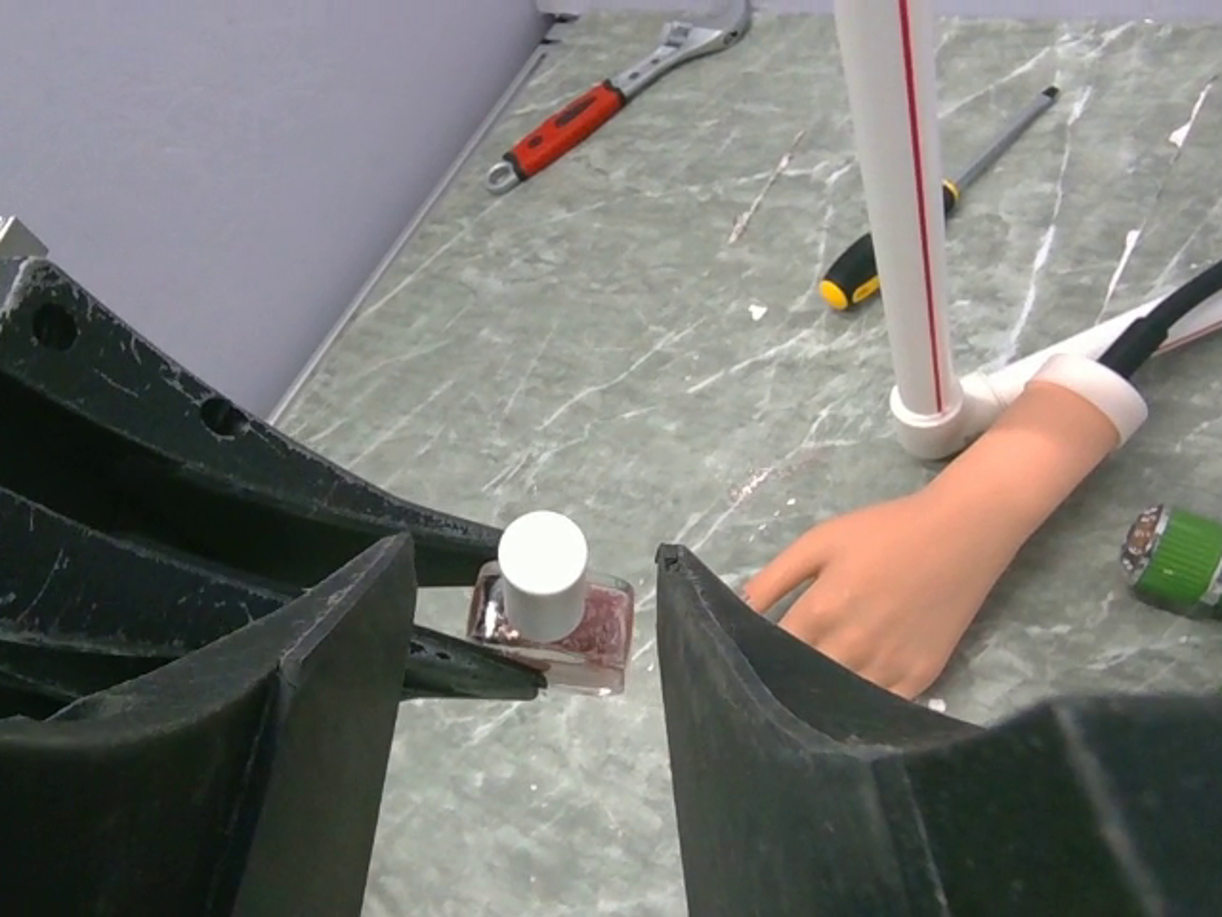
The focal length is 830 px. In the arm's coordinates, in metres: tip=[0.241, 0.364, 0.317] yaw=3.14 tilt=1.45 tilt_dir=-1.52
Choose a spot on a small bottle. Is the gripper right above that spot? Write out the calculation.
Small bottle: at (550, 612)
Going straight down, the gripper lands at: (599, 615)
Offset right in the picture ≈ 0.001 m
Offset up in the picture ≈ -0.008 m
Picture right, in the arm's axes = (cos(yaw), sin(yaw)) = (cos(3.14), sin(3.14)) = (-1.000, 0.002)
Picture up, in the arm's axes = (-sin(yaw), cos(yaw)) = (-0.002, -1.000)
Move = offset right × picture right + offset up × picture up = 0.001 × (-1.000, 0.002) + (-0.008) × (-0.002, -1.000) = (-0.001, 0.008) m
Goal = tip + move = (0.241, 0.364) + (-0.001, 0.008) = (0.240, 0.372) m
Distance to move = √((-0.001)² + 0.008²) = 0.008 m
Lined up (within 0.02 m)? 0.008 < 0.02, so yes
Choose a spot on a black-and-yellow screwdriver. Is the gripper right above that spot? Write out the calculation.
Black-and-yellow screwdriver: at (848, 285)
Going straight down, the gripper lands at: (599, 615)
Offset right in the picture ≈ 0.061 m
Offset up in the picture ≈ 0.277 m
Picture right, in the arm's axes = (cos(yaw), sin(yaw)) = (cos(3.14), sin(3.14)) = (-1.000, 0.002)
Picture up, in the arm's axes = (-sin(yaw), cos(yaw)) = (-0.002, -1.000)
Move = offset right × picture right + offset up × picture up = 0.061 × (-1.000, 0.002) + 0.277 × (-0.002, -1.000) = (-0.062, -0.277) m
Goal = tip + move = (0.241, 0.364) + (-0.062, -0.277) = (0.179, 0.087) m
Distance to move = √((-0.062)² + (-0.277)²) = 0.284 m
Lined up (within 0.02 m)? 0.284 ≥ 0.02, so no
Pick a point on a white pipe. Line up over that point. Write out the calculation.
White pipe: at (904, 228)
Going straight down, the gripper lands at: (599, 615)
Offset right in the picture ≈ 0.085 m
Offset up in the picture ≈ 0.159 m
Picture right, in the arm's axes = (cos(yaw), sin(yaw)) = (cos(3.14), sin(3.14)) = (-1.000, 0.002)
Picture up, in the arm's axes = (-sin(yaw), cos(yaw)) = (-0.002, -1.000)
Move = offset right × picture right + offset up × picture up = 0.085 × (-1.000, 0.002) + 0.159 × (-0.002, -1.000) = (-0.085, -0.159) m
Goal = tip + move = (0.241, 0.364) + (-0.085, -0.159) = (0.156, 0.205) m
Distance to move = √((-0.085)² + (-0.159)²) = 0.180 m
Lined up before the move (within 0.02 m)? 0.180 ≥ 0.02, so no
